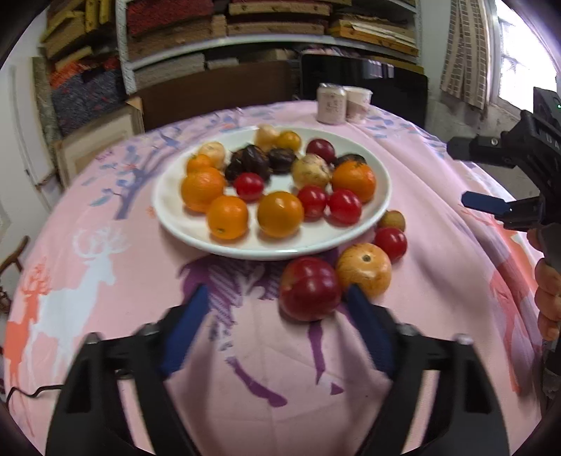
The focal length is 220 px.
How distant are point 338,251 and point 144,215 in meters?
0.222

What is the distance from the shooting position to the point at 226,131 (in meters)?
0.411

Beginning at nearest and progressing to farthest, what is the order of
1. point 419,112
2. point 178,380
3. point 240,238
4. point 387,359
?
point 387,359 < point 178,380 < point 240,238 < point 419,112

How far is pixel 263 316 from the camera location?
0.143 meters

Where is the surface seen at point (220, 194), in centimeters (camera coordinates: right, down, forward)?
(-5.4, -3.5, 19.9)

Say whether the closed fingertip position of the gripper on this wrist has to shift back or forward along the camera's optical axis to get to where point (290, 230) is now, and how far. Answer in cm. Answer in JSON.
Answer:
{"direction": "forward", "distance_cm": 3.8}

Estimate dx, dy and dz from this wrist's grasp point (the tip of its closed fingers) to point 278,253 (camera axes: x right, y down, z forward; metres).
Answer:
(0.001, -0.021, 0.003)

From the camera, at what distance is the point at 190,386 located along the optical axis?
104mm

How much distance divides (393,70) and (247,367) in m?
1.534

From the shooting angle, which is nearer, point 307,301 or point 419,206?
point 307,301

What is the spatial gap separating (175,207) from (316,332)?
177mm

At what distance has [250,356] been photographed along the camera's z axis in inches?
4.80

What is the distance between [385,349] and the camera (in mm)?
65

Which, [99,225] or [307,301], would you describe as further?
[99,225]

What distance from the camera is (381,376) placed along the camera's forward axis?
0.103m

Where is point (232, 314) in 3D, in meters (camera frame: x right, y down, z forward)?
(-0.032, 0.060, 0.144)

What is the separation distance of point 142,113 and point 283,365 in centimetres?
124.3

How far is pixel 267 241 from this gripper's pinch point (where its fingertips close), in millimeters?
55

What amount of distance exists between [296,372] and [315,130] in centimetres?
30.9

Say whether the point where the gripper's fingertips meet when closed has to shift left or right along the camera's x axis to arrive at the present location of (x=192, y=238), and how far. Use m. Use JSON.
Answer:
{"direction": "left", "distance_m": 0.059}

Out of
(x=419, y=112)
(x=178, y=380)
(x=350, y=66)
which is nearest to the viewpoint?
(x=178, y=380)

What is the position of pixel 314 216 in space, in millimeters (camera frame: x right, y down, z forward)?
(33, -12, 187)

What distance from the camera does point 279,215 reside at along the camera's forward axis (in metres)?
0.161

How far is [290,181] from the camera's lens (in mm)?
245

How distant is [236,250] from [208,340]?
0.067 meters

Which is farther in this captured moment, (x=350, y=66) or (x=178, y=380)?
(x=350, y=66)

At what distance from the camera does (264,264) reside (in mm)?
174
